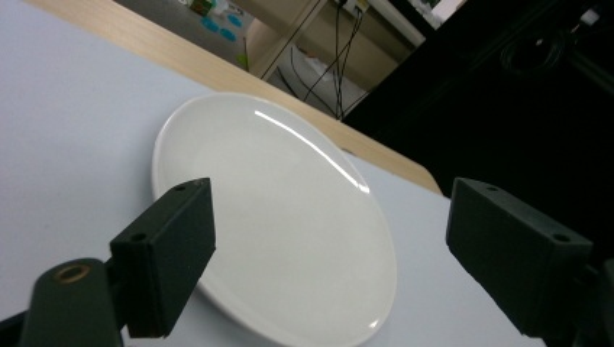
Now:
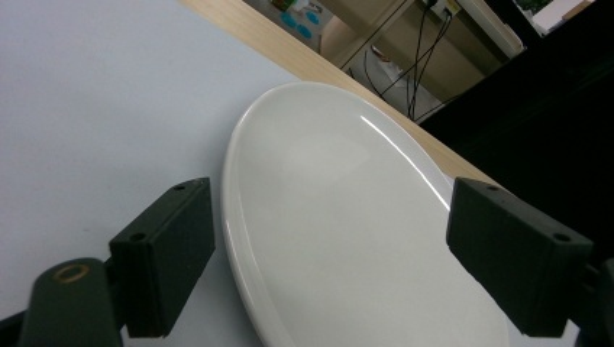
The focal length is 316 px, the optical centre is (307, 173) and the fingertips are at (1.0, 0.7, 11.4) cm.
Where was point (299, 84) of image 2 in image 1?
[213, 96]
